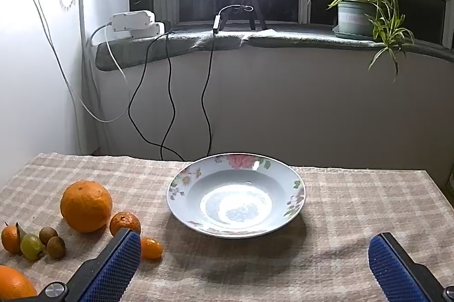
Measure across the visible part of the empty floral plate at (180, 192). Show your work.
Physical size ~ 18.6 cm
Opposite edges: (166, 196), (305, 196)
Size in pixels = 305 - 166 = 139 px
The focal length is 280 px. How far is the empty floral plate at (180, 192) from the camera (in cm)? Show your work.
Depth = focal length * physical size / size in pixels = 280 * 18.6 / 139 = 37.5 cm
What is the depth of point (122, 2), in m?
0.78
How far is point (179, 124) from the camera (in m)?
0.72
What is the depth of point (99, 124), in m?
0.76
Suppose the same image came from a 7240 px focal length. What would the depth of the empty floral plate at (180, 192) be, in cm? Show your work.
Depth = focal length * physical size / size in pixels = 7240 * 18.6 / 139 = 968.8 cm
